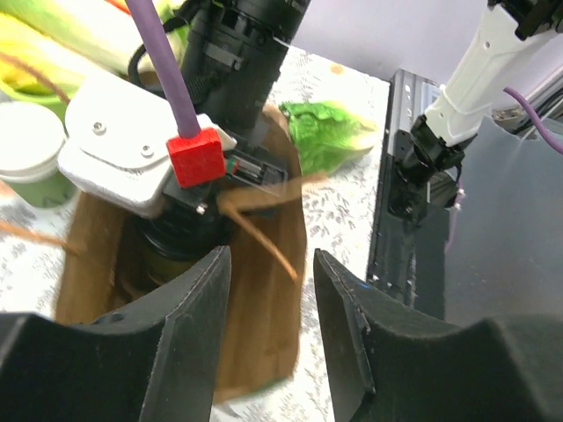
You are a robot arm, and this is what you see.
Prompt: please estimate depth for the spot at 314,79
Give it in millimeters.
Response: 709 mm.

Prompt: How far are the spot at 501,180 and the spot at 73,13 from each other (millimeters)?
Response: 790 mm.

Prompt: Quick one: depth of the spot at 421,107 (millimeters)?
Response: 743 mm.

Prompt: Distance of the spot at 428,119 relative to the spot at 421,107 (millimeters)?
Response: 263 mm.

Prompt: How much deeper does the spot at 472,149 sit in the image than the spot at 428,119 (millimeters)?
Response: 206 mm.

